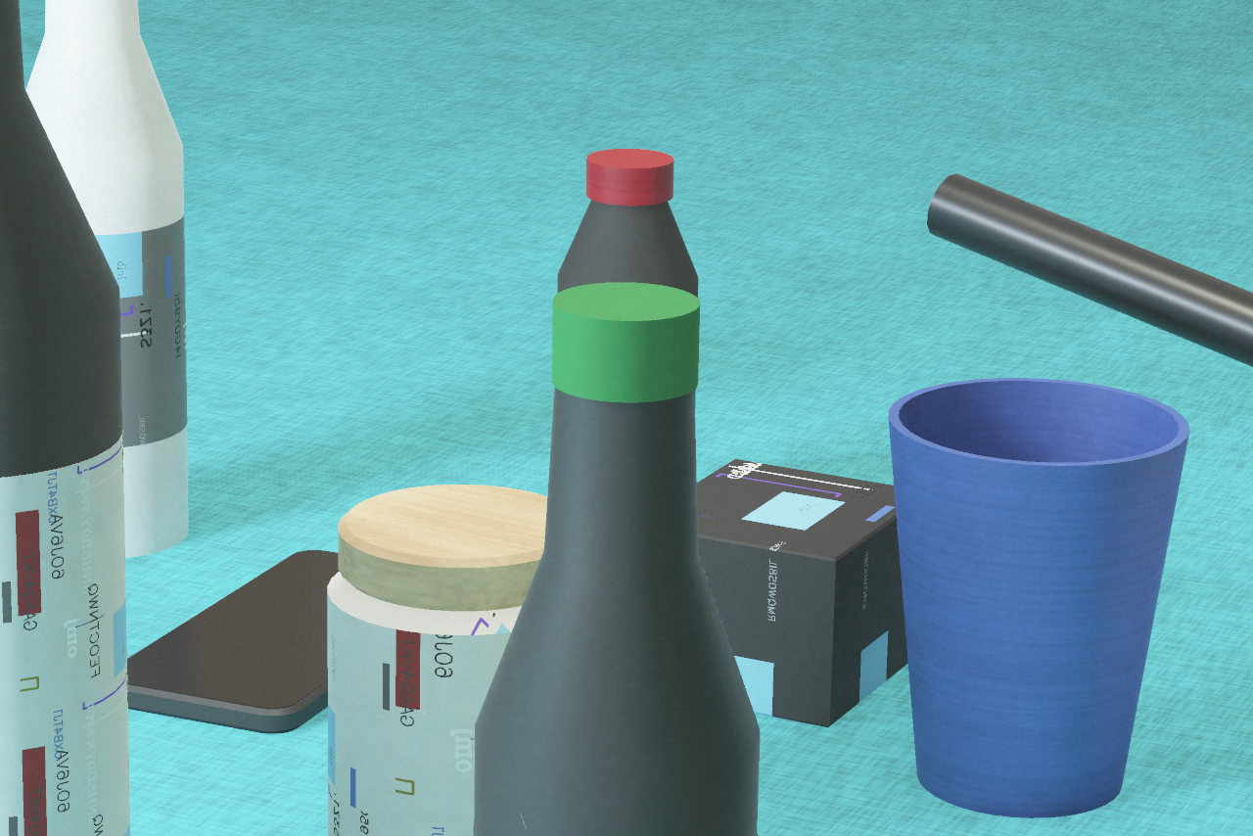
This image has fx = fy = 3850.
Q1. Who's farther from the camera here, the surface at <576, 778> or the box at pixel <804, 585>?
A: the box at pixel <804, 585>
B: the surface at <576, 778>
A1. A

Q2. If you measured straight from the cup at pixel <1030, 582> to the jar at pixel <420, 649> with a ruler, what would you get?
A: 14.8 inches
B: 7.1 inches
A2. B

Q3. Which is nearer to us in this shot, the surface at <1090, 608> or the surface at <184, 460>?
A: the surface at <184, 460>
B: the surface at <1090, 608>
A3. B

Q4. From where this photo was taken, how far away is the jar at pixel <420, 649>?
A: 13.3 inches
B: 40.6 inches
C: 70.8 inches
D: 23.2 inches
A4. B

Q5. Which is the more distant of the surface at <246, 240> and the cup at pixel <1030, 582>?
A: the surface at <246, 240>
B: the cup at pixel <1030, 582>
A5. A

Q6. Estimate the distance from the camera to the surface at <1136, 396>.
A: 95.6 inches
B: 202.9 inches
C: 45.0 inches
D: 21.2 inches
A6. C

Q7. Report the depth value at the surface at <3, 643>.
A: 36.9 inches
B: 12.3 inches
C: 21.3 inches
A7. A

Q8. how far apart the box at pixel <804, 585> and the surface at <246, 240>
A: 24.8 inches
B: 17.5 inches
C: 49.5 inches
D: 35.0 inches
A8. A

